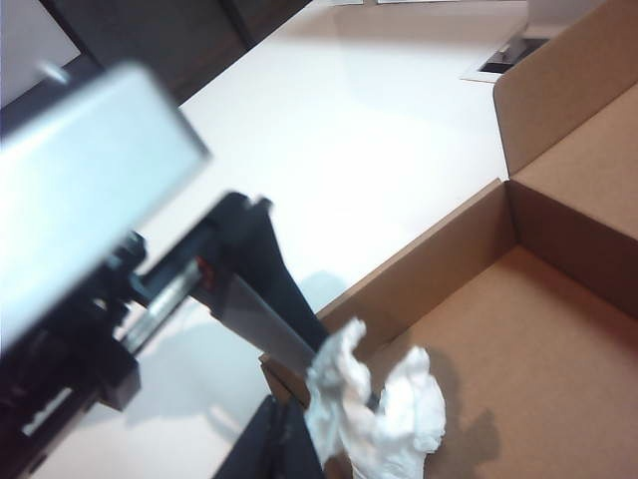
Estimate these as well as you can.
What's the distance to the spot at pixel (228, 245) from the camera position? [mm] Maybe 156 millimetres.
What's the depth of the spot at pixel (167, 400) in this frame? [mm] About 362 millimetres from the camera.
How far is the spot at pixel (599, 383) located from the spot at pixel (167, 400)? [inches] Straight line: 11.8 inches.
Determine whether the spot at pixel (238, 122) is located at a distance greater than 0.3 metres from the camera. Yep.
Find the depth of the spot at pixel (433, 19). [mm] 607 millimetres.
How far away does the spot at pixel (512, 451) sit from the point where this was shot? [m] It's roughly 0.231 metres from the lens.
